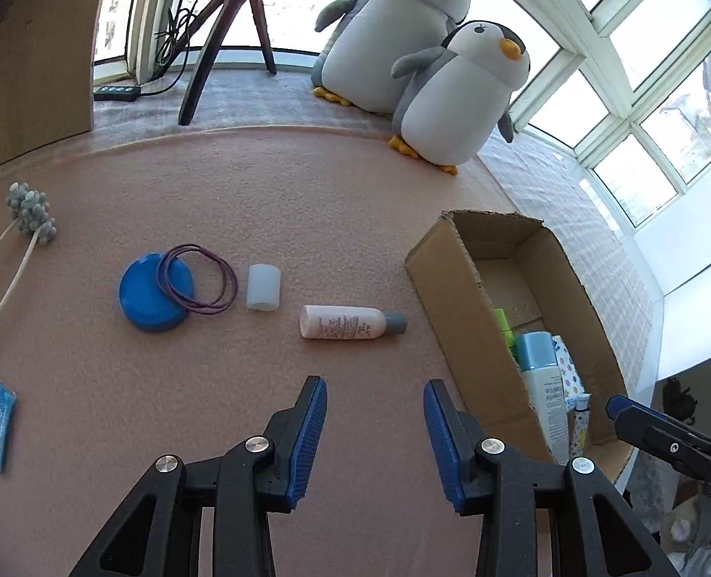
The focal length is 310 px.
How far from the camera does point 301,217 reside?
248 mm

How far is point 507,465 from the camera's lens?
2.54 inches

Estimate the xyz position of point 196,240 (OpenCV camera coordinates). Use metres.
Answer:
(-0.114, -0.035, 0.202)

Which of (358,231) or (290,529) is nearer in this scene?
(290,529)

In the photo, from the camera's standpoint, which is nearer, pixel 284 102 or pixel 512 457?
pixel 512 457

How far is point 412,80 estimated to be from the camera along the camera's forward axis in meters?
0.32

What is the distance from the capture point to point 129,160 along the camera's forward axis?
0.21 m

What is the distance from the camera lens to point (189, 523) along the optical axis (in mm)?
55

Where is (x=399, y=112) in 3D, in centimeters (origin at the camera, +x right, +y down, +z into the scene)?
(5.1, -22.3, 34.6)

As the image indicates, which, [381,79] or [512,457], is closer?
[512,457]

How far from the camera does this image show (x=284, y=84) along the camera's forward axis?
36.6cm

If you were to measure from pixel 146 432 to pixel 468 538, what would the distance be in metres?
0.22

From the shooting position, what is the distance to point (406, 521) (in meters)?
0.15

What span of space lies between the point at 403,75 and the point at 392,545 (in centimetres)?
44.0

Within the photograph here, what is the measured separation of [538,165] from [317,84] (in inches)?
23.18

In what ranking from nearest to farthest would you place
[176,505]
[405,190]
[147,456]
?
1. [176,505]
2. [147,456]
3. [405,190]

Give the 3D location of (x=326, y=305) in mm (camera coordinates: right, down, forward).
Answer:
(-18, 11, 196)

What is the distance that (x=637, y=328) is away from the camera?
1.590 ft

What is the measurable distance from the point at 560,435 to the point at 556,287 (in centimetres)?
17.1

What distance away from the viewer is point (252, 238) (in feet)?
0.72

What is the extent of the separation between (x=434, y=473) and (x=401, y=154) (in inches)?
13.59

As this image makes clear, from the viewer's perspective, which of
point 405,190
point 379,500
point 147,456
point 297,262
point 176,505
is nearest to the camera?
point 176,505

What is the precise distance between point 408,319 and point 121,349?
8.01 inches
